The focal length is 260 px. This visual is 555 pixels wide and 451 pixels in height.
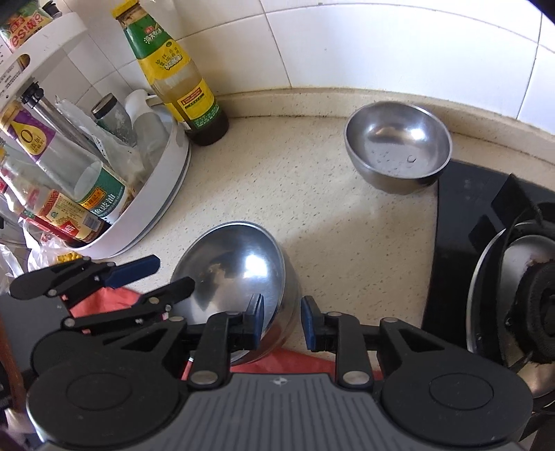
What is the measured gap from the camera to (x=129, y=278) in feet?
0.544

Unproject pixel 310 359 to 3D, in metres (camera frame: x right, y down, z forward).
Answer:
(0.028, 0.106, 0.213)

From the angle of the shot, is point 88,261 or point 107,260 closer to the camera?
point 88,261

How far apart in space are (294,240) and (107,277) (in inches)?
7.25

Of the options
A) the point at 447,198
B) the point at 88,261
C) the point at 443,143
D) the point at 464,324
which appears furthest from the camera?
the point at 447,198

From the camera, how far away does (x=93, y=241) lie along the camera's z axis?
301 mm

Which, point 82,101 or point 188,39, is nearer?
point 188,39

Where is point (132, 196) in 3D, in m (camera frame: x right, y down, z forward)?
(-0.196, -0.059, 0.305)

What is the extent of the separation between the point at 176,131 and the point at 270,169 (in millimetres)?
157

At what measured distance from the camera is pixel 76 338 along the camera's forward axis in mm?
90

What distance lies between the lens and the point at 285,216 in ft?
0.944

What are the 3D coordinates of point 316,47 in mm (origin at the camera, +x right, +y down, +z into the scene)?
(46, -235, 250)

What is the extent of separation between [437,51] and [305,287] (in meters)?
0.303

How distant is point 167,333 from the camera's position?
0.077 m

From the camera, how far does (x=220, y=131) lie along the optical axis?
368mm

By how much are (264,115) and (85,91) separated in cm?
42.9

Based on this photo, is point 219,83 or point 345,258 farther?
point 219,83

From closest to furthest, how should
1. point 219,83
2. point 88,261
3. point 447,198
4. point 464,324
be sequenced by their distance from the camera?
1. point 88,261
2. point 464,324
3. point 447,198
4. point 219,83

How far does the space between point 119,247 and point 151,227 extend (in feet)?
0.193

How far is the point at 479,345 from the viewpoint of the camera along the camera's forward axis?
0.152 m

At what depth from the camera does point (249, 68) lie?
309 millimetres

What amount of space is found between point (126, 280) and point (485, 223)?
0.333 meters

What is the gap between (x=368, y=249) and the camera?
0.245 metres
